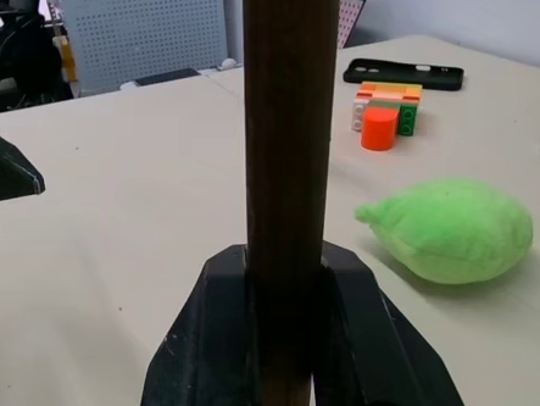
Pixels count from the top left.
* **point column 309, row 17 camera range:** 0.065 m.
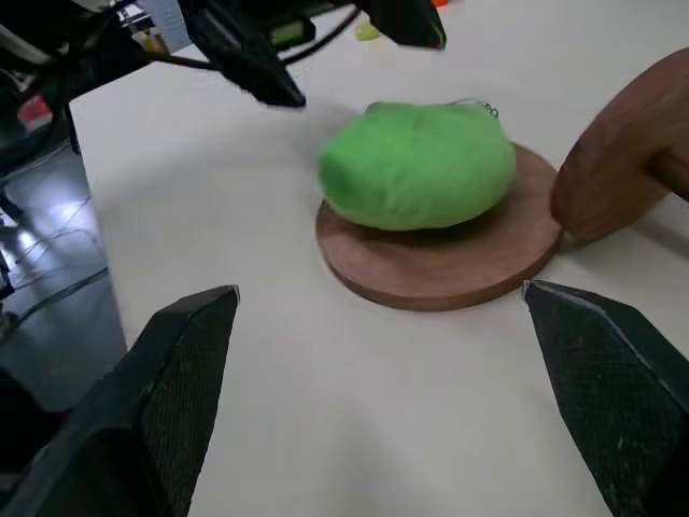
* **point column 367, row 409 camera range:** 0.180 m.
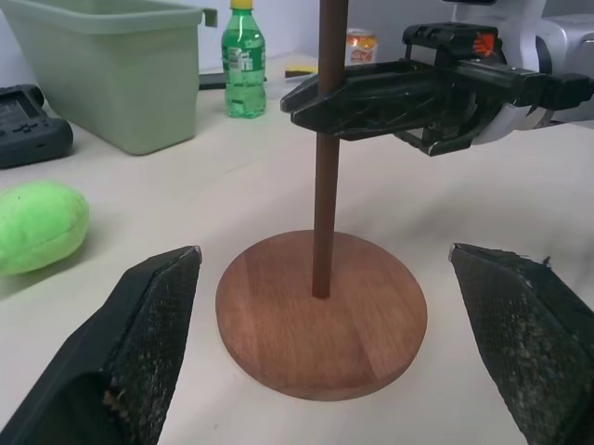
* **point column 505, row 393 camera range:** 0.077 m.
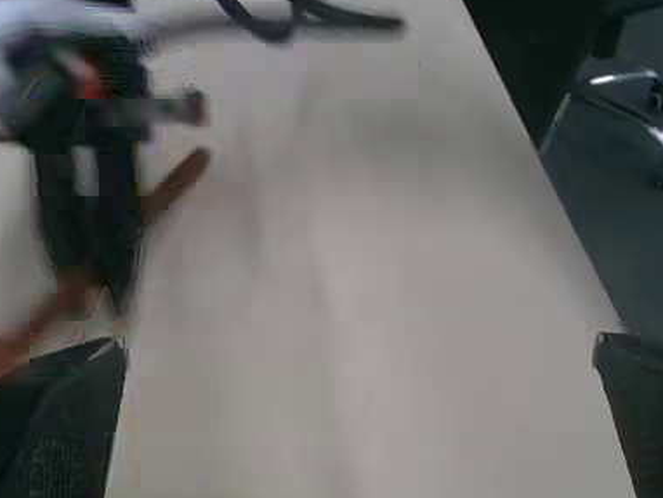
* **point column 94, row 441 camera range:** 0.084 m.
